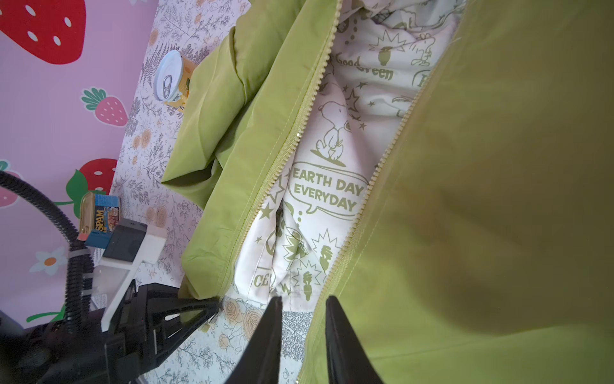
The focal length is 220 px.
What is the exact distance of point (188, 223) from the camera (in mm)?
348

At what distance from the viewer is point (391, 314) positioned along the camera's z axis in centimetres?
14.1

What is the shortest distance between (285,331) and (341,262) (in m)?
0.131

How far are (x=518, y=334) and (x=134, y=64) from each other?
0.803m

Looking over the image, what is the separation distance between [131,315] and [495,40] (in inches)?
14.55

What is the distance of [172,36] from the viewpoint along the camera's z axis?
1.520ft

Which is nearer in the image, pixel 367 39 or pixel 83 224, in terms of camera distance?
pixel 367 39

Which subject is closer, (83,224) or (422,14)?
(422,14)

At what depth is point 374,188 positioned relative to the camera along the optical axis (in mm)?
153

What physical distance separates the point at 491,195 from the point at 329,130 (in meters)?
0.116

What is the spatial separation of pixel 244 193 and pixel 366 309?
128 mm

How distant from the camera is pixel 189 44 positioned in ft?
1.389

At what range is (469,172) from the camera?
128 millimetres

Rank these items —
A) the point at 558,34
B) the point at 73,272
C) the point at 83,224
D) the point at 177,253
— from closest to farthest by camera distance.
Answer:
the point at 558,34 → the point at 73,272 → the point at 177,253 → the point at 83,224

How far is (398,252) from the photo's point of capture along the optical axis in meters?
0.143

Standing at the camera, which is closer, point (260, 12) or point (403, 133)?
point (403, 133)

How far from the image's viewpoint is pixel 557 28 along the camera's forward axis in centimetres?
11.1

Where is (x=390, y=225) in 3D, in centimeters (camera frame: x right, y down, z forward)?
(6.0, 2.4, 14.7)

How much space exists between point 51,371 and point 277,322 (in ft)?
0.804

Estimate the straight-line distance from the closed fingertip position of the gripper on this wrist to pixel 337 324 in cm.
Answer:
2.4

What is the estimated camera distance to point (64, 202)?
0.503 meters

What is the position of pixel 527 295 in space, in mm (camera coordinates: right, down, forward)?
(115, 52, 110)

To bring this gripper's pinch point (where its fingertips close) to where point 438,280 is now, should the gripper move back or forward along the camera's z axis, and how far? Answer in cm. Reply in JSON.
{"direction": "forward", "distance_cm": 3.6}

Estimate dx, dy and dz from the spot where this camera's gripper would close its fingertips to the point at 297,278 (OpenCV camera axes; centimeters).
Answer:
(-0.5, 3.5, 12.4)

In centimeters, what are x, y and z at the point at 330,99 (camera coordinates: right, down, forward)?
(2.4, -7.3, 19.0)

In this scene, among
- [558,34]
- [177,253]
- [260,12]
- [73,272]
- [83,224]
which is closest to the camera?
[558,34]

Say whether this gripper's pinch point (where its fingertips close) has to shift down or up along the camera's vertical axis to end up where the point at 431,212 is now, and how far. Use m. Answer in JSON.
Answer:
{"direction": "up", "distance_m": 0.035}
